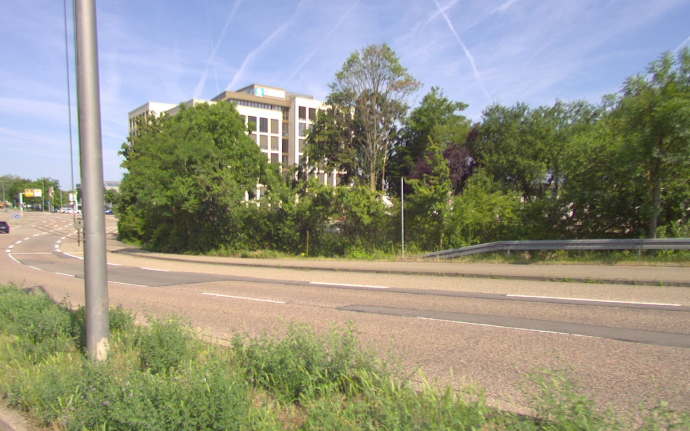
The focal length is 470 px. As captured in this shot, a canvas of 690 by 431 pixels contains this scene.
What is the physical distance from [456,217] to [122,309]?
673 inches

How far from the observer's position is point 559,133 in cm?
2856

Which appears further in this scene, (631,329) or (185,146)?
(185,146)

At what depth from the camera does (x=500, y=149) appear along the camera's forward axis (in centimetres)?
2990

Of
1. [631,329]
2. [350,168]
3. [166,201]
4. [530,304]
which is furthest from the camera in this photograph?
[350,168]

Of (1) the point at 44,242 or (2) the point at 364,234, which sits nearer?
(2) the point at 364,234

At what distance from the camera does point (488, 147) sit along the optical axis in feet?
110

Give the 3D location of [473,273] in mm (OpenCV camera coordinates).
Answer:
(3987, 1769, 14874)

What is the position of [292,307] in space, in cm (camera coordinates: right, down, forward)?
(-99, 168, 870)

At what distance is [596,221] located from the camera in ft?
73.0

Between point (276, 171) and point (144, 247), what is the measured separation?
14.1 metres

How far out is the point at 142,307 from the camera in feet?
29.4

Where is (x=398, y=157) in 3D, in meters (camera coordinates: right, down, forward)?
(4.92, -5.17, 44.24)

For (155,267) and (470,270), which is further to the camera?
(155,267)

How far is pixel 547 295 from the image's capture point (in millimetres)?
10342

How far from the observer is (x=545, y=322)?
270 inches

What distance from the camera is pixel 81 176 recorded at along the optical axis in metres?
4.30

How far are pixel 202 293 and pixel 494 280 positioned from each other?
26.5ft

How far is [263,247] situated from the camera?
2750 centimetres

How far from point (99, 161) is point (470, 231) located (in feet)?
68.0

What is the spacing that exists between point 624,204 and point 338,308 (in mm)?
16301

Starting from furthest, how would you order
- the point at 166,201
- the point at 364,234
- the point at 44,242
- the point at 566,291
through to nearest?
the point at 44,242 → the point at 166,201 → the point at 364,234 → the point at 566,291

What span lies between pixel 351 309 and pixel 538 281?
23.2ft
